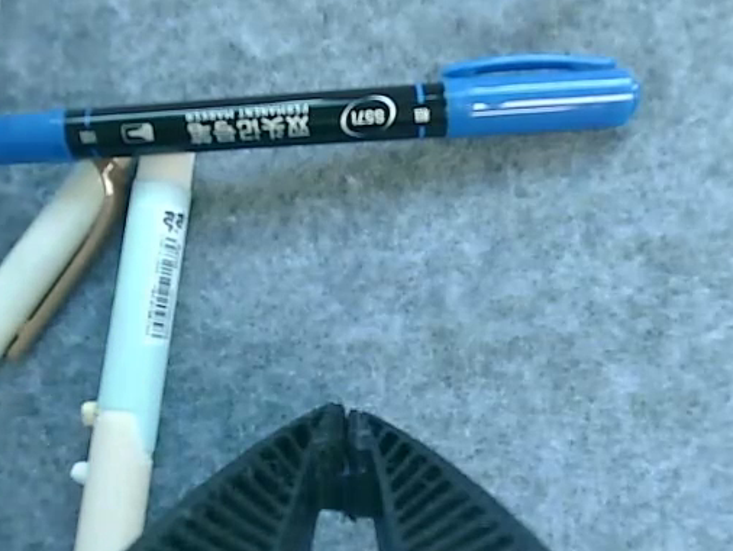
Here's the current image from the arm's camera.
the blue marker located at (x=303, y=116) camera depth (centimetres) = 13.2
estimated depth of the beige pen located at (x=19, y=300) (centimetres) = 14.3
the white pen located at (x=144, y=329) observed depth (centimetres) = 13.6
